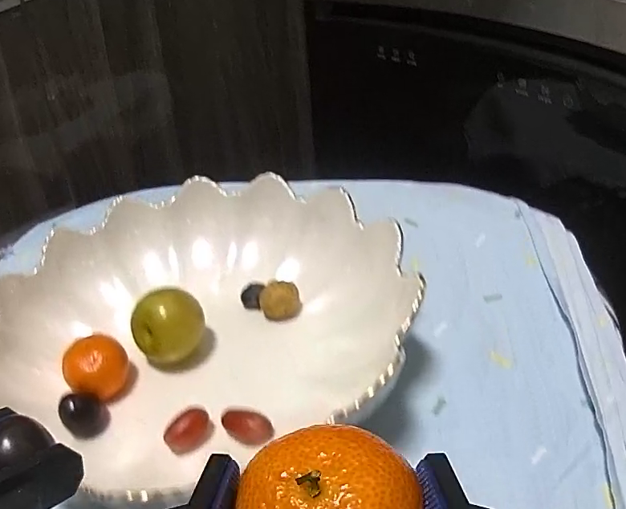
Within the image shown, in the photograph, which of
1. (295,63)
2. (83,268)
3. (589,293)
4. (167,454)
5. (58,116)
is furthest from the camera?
(295,63)

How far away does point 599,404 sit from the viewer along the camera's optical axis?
0.803ft

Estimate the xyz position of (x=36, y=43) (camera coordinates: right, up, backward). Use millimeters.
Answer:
(-356, 290, -532)

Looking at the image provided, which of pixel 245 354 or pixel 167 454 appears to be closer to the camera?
pixel 167 454

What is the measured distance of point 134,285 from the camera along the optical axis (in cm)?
37.1

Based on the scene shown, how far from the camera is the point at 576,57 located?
0.39m

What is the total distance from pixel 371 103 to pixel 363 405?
53.8 cm

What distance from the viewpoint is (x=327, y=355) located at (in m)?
0.30

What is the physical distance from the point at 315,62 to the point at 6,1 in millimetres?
462

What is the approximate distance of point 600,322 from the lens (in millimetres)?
300

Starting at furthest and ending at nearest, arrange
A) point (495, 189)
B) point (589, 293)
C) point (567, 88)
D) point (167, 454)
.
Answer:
point (495, 189) > point (567, 88) > point (589, 293) > point (167, 454)

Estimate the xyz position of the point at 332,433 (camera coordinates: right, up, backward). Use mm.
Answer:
(4, -39, -104)

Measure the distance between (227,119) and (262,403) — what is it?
1.903 feet

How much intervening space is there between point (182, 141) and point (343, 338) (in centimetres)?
53.3

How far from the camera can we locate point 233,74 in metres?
0.73

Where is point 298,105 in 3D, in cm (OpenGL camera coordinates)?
(-2.4, 25.2, -80.8)

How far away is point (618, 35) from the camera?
1.107 ft

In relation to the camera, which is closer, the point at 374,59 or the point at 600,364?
the point at 600,364

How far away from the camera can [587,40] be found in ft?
1.20

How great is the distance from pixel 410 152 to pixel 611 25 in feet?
1.10

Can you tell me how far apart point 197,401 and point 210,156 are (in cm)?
55.6

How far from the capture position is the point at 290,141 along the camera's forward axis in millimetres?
845

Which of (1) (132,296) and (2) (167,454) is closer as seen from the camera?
(2) (167,454)
